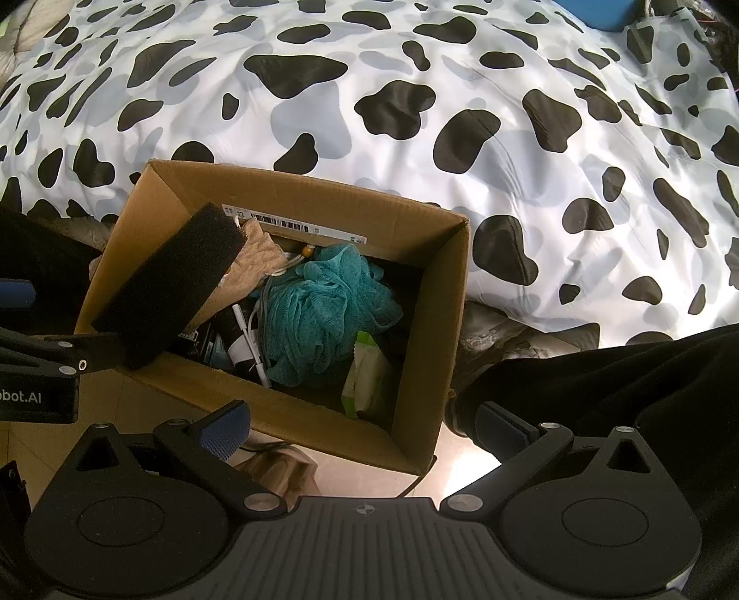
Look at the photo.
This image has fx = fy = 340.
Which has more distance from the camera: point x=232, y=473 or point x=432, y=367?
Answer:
Seen from the camera, of point x=432, y=367 and point x=232, y=473 the further one is point x=432, y=367.
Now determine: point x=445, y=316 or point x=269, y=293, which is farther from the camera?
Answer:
Out of point x=445, y=316 and point x=269, y=293, the one further from the camera is point x=269, y=293.
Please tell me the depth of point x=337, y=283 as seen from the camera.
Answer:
Point x=337, y=283 lies at roughly 27.1 cm from the camera.
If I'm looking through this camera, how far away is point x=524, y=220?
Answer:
Looking through the camera, point x=524, y=220 is about 26.1 cm away.
